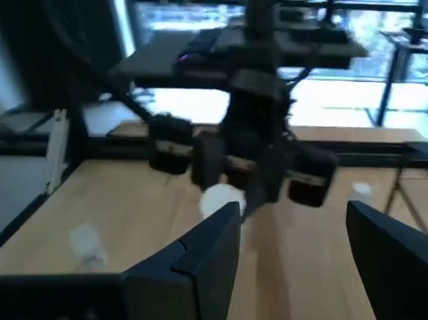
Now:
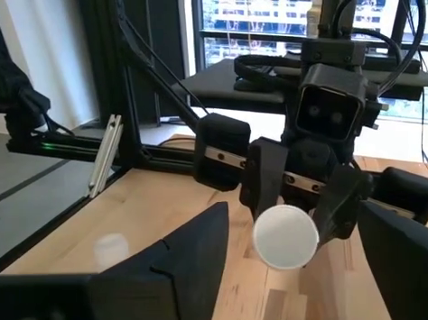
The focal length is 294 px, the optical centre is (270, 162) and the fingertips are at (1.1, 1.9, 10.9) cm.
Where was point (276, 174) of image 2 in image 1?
[217, 162]
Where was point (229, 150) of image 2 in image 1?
[177, 142]
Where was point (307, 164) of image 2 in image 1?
[242, 149]
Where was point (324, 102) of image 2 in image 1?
[249, 100]
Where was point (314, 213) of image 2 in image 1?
[248, 186]
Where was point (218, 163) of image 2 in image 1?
[169, 154]
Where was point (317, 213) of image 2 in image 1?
[250, 186]
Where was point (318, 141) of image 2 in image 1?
[248, 131]
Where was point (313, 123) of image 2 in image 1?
[244, 116]
